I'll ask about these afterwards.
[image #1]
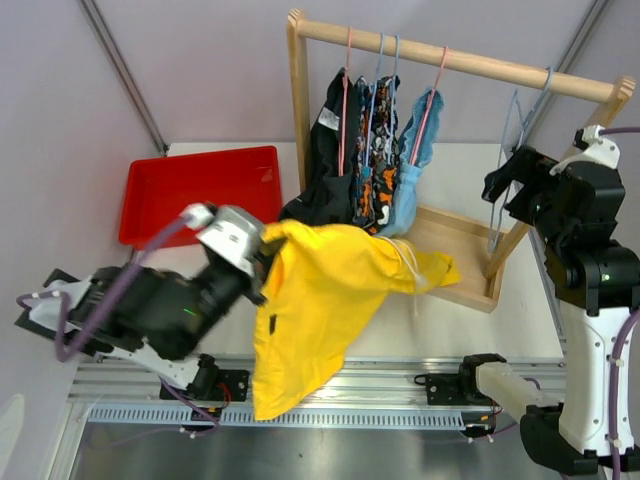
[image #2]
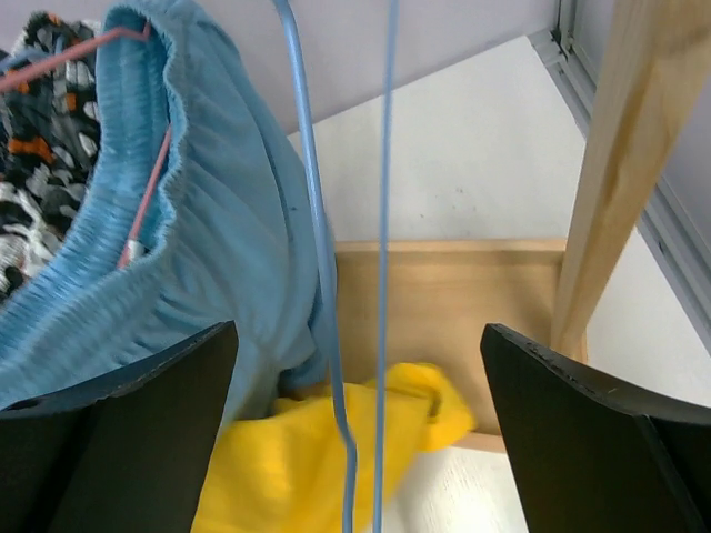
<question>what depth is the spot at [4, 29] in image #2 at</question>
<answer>528mm.</answer>
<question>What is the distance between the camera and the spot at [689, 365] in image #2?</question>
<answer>457mm.</answer>
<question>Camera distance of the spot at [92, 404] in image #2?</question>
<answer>67mm.</answer>
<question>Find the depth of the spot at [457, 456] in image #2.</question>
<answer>495mm.</answer>
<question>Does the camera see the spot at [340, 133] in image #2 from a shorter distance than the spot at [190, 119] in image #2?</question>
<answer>No.</answer>
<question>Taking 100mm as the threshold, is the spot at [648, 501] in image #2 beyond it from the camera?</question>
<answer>No.</answer>
